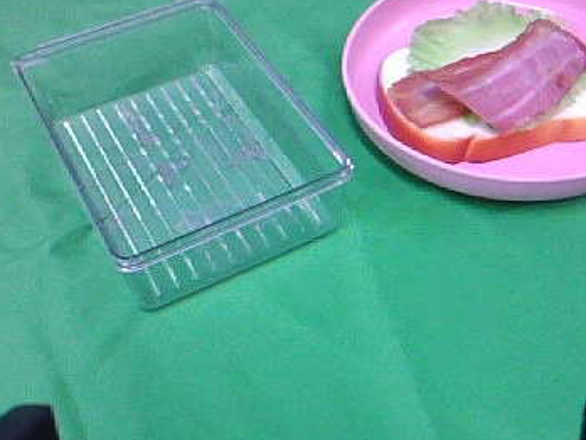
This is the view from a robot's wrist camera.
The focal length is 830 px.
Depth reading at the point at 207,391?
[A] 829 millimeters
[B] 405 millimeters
[B] 405 millimeters
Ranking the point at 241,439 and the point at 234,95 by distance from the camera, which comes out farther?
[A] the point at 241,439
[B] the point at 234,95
[B] the point at 234,95
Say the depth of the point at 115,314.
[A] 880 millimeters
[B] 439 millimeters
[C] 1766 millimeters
[B] 439 millimeters
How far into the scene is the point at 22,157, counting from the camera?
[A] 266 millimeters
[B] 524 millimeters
[B] 524 millimeters
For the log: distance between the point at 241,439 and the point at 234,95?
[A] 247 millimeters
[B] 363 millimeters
[A] 247 millimeters
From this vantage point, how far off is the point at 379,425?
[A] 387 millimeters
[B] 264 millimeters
[A] 387 millimeters
